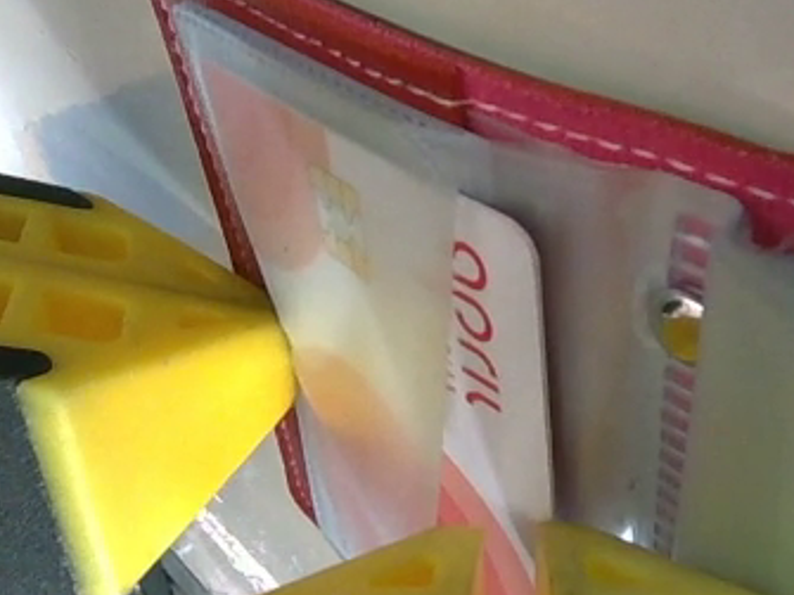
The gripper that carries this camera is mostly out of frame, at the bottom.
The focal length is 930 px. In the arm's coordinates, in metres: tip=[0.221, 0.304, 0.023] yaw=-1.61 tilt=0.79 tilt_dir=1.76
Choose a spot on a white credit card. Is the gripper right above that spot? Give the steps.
White credit card: at (508, 356)
Where the gripper would land: (548, 537)
Error right in the image ≈ -0.007 m
Error up in the image ≈ 0.021 m
Image right, in the arm's axes = (cos(yaw), sin(yaw)) = (cos(-1.61), sin(-1.61)) = (-0.039, -0.999)
Image up, in the arm's axes = (-sin(yaw), cos(yaw)) = (0.999, -0.039)
Move = error right * image right + error up * image up = -0.007 * (-0.039, -0.999) + 0.021 * (0.999, -0.039) = (0.021, 0.006) m
New position = tip + move = (0.221, 0.304) + (0.021, 0.006) = (0.242, 0.310) m
Distance to move = sqrt(0.021^2 + 0.006^2) = 0.022 m
Lined up (within 0.02 m)? 0.022 >= 0.02, so no
